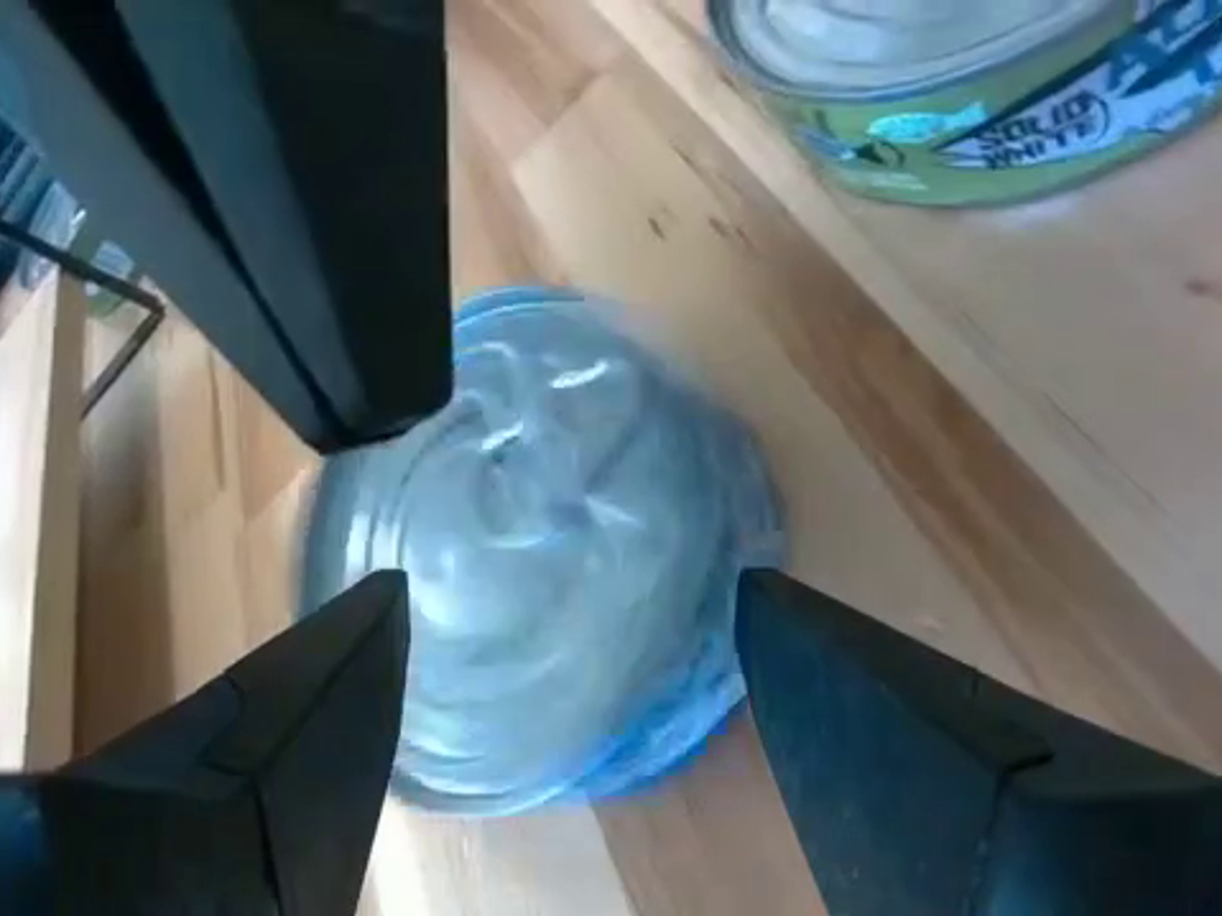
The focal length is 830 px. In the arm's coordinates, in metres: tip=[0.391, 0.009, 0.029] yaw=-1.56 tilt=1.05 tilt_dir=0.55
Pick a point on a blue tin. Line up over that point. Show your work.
Blue tin: pixel (542, 575)
Spot straight below the gripper: (675, 646)
Gap right in the picture ≈ -0.019 m
Gap up in the picture ≈ 0.014 m
Picture right, in the arm's axes = (cos(yaw), sin(yaw)) = (cos(-1.56), sin(-1.56)) = (0.011, -1.000)
Picture up, in the arm's axes = (-sin(yaw), cos(yaw)) = (1.000, 0.011)
Move = gap right × picture right + gap up × picture up = -0.019 × (0.011, -1.000) + 0.014 × (1.000, 0.011) = (0.014, 0.019) m
Target = tip + move = (0.391, 0.009) + (0.014, 0.019) = (0.405, 0.028) m
Length of the move = √(0.014² + 0.019²) = 0.024 m
Already lined up (within 0.02 m)? 0.024 ≥ 0.02, so no
